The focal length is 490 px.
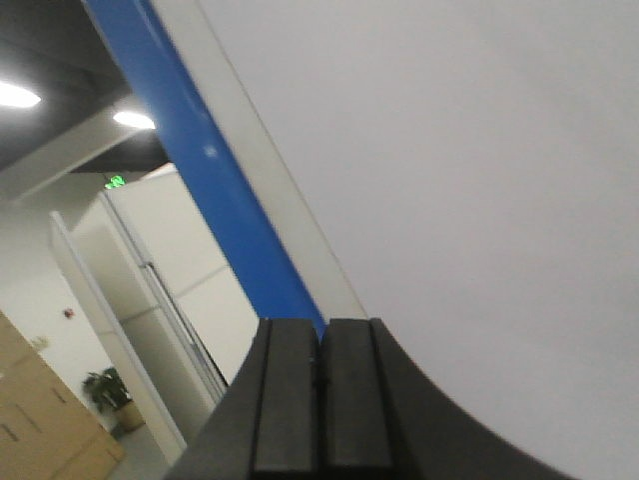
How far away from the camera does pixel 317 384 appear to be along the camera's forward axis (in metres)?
0.088

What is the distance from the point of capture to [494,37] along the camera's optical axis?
24.7 centimetres

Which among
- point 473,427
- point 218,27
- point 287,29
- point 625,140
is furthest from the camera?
point 218,27

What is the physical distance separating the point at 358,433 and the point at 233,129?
1.135 feet

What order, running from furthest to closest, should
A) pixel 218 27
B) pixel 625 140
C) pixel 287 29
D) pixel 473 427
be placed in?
pixel 218 27 → pixel 287 29 → pixel 625 140 → pixel 473 427

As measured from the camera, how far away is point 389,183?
376 mm

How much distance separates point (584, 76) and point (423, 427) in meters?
0.211

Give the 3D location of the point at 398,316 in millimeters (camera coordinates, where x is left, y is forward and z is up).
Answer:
(-63, 391, -73)

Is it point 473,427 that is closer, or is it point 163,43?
point 473,427

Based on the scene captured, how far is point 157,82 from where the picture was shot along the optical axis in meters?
0.393

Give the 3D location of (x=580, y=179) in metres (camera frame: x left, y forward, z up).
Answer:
(-0.124, 0.237, 0.021)

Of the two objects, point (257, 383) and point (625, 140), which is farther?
point (625, 140)

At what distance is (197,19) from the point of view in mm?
387

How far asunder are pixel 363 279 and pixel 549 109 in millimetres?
197

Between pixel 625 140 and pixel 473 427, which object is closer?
pixel 473 427

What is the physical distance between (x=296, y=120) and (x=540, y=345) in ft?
0.760

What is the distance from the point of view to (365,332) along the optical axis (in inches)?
4.08

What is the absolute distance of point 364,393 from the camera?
86 millimetres

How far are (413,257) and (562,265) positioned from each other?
0.137 metres

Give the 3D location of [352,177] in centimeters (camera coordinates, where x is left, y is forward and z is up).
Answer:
(-2.6, 38.2, 3.5)

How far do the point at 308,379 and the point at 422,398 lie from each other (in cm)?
2.0

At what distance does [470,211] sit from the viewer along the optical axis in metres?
0.308

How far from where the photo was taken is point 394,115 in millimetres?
327
